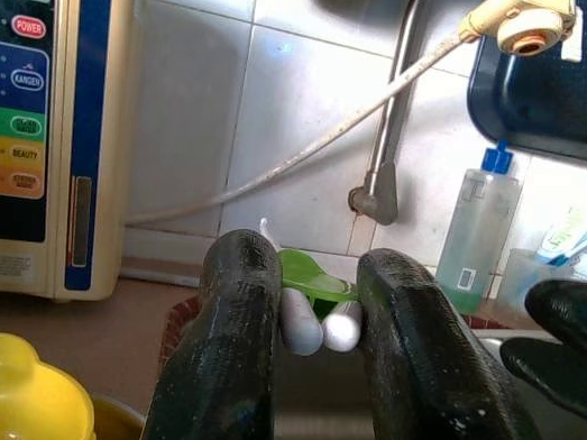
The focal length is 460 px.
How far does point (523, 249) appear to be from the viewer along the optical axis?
60.1cm

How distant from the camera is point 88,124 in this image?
31.0 cm

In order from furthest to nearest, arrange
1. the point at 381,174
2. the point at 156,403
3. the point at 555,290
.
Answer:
the point at 381,174 > the point at 555,290 > the point at 156,403

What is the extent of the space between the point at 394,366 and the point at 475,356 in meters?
0.012

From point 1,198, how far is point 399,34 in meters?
0.438

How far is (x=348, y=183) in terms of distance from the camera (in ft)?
1.793

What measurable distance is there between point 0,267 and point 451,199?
1.630ft

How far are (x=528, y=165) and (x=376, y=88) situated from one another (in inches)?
9.25

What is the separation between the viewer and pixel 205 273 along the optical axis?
3.89 inches

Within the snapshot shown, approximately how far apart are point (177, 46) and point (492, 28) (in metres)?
0.299

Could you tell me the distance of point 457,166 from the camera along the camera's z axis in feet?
1.896

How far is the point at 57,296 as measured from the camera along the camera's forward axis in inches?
13.09

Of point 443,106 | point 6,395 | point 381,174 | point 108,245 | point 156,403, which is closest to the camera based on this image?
point 156,403

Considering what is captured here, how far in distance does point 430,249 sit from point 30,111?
475 millimetres

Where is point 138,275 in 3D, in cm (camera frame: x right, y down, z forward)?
(-15.6, 5.6, 44.8)

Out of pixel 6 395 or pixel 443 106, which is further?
pixel 443 106

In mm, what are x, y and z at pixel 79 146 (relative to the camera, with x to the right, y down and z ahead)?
(-149, -51, 312)

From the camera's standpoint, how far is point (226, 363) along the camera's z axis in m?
0.060

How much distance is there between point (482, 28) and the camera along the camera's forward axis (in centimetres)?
36.1

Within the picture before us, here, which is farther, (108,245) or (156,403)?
(108,245)

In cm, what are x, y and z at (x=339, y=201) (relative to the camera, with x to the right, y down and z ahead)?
(5.5, -2.2, 54.9)

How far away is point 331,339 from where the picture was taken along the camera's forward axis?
8.7 centimetres

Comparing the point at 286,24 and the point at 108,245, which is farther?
the point at 286,24
